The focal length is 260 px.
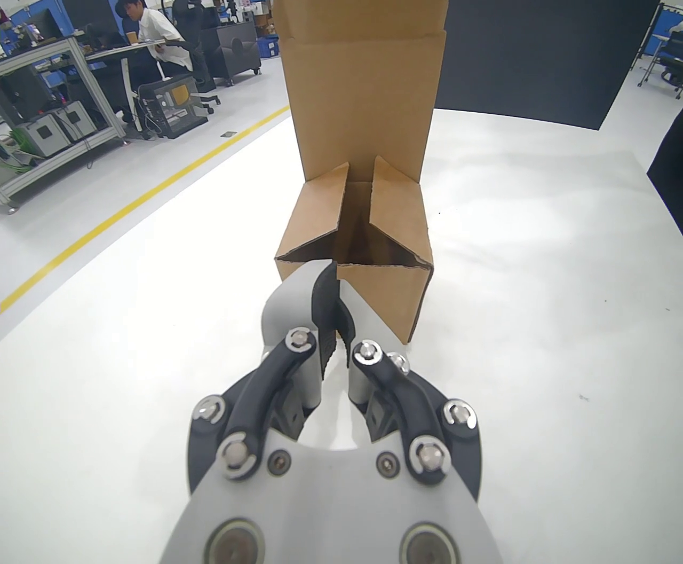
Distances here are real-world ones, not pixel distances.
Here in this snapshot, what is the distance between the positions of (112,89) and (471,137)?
3241 millimetres

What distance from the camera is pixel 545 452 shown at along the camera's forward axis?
0.135 metres

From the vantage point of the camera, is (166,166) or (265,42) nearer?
(166,166)

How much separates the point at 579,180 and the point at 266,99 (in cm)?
346.9

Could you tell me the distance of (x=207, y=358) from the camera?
0.195m

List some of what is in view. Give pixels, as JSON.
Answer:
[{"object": "carton", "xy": [373, 304]}]

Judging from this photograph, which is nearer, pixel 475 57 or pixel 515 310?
pixel 515 310

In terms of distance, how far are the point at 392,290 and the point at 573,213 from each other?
0.270m

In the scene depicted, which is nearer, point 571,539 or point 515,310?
point 571,539

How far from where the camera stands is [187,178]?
1.778m

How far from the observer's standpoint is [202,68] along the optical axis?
2.760 meters

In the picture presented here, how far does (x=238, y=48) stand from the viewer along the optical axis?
132.13 inches

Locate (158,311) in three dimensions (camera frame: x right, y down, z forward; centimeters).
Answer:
(-15.9, 2.4, 22.7)

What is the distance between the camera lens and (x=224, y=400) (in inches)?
2.98

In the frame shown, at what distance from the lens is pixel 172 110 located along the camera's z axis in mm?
2240

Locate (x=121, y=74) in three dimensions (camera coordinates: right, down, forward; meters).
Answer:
(-1.891, -1.885, 2.070)

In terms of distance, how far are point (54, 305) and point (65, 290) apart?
0.062ft

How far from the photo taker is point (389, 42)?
0.124 metres
